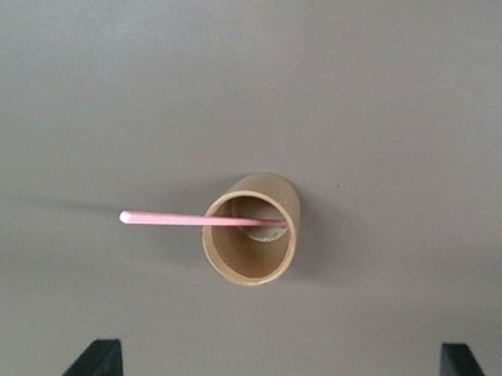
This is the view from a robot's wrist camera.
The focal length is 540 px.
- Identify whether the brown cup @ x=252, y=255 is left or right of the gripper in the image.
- Left.
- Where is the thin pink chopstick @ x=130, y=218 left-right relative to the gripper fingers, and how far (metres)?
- 0.119 m left.
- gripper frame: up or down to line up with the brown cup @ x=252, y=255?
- Down.
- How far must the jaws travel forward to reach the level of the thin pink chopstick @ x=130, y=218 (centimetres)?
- About 21.1 cm.
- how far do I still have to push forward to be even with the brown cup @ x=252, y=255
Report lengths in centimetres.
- About 35.3 cm.
